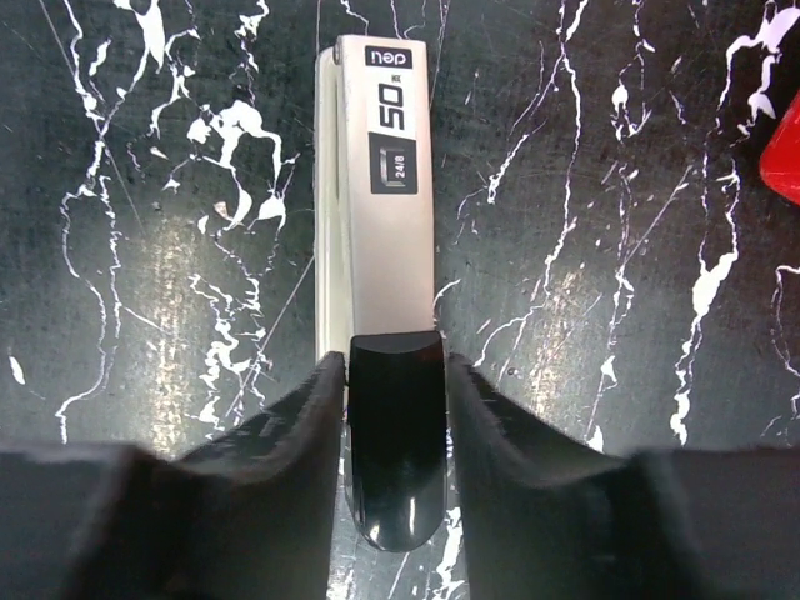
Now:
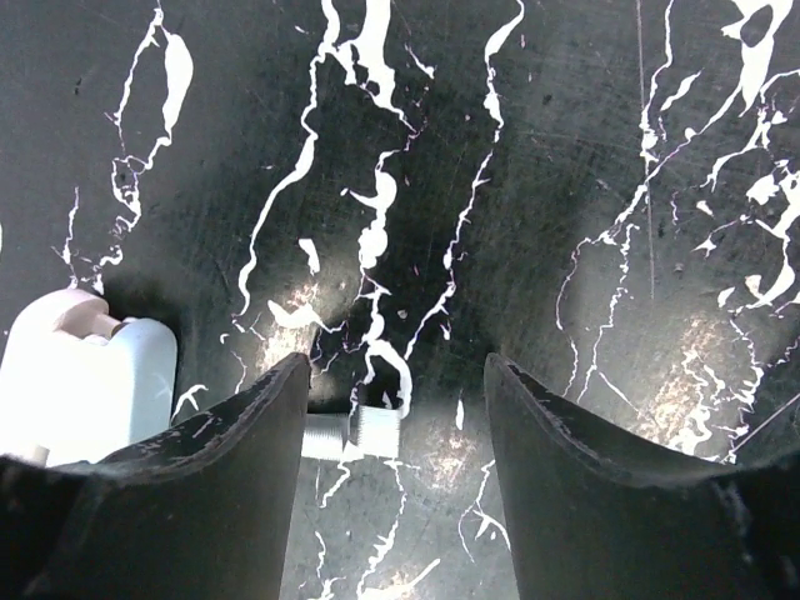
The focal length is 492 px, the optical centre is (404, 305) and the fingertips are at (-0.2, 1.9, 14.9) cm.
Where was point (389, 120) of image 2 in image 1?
out of view
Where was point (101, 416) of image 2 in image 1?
out of view
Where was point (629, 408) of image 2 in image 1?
[163, 333]
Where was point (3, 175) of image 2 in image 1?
out of view
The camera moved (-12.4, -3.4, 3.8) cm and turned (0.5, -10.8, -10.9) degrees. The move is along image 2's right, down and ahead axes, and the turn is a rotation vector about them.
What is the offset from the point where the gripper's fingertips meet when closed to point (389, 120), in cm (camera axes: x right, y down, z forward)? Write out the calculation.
Same point in image 1: out of view, so can't triangulate
Depth ≈ 13.9 cm
Right of the camera = (x - centre x) * depth / focal length = (389 - 404) * 13.9 / 492 = -0.4 cm
Down from the camera = (y - centre y) * depth / focal length = (120 - 305) * 13.9 / 492 = -5.2 cm
From the fingertips = (right, down, depth) - fingertips = (-0.4, -5.2, 13.9) - (-0.2, 1.9, 14.9) = (-0.2, -7.1, -1.0) cm
Between the fingers? no
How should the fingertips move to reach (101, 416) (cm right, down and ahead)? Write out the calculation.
Same point in image 1: out of view, so can't triangulate
Depth ≈ 14.0 cm
Right of the camera ≈ -8.8 cm
Down from the camera ≈ 3.2 cm
From the fingertips = (right, down, depth) - fingertips = (-8.8, 3.2, 14.0) - (-0.2, 1.9, 14.9) = (-8.6, 1.3, -0.9) cm
Between the fingers? no
